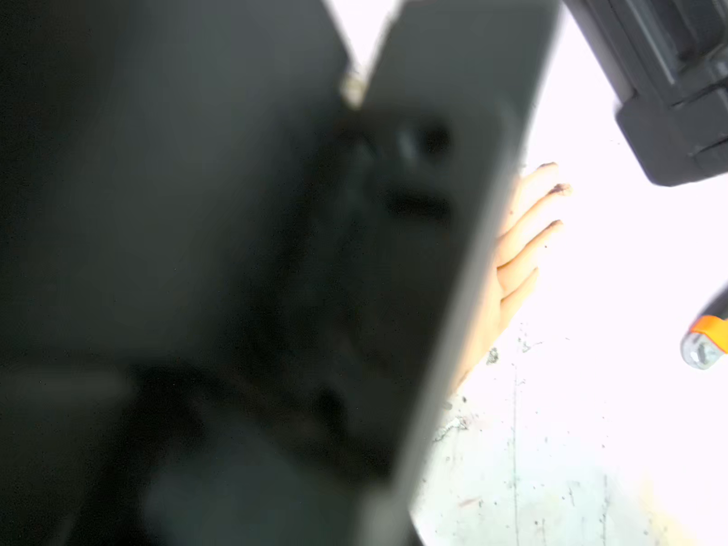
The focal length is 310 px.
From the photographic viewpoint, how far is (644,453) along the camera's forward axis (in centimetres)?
21.7

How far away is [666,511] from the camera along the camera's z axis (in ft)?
0.714

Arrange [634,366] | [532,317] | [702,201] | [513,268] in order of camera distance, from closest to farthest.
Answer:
1. [513,268]
2. [532,317]
3. [634,366]
4. [702,201]

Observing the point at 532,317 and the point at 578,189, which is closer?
the point at 532,317

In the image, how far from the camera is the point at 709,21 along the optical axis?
0.195 m

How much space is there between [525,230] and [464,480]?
14.0 cm

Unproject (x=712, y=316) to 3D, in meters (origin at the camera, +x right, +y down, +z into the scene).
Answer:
(0.265, 0.031, 0.238)

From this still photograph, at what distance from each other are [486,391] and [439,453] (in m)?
0.044

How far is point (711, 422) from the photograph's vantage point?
23.9 cm

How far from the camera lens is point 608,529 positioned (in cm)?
20.2

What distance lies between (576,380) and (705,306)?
14.5cm

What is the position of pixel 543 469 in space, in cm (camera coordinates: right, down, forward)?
(11.0, 11.3, 19.3)

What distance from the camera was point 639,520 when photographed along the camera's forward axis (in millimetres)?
211

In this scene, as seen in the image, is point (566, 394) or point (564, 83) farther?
point (564, 83)

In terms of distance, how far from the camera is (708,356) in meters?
0.231

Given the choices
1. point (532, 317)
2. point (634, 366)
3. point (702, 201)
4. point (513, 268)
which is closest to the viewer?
point (513, 268)

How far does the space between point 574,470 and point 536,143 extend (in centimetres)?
20.5

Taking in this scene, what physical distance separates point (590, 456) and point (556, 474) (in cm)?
3.0

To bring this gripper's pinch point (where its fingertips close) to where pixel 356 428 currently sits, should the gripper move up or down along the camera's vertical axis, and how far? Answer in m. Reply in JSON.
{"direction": "up", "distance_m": 0.030}

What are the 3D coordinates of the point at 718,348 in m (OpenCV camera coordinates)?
(0.262, 0.052, 0.232)

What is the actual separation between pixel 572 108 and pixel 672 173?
8.5 cm

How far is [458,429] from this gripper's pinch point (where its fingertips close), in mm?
107

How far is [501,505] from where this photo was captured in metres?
0.183

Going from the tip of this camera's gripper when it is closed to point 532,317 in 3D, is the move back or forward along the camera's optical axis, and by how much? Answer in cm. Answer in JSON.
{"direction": "forward", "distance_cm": 10.6}

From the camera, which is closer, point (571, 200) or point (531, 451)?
point (531, 451)

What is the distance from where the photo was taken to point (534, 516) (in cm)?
18.8

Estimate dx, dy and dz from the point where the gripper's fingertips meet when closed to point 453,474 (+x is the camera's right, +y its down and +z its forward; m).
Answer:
(0.052, 0.057, 0.080)
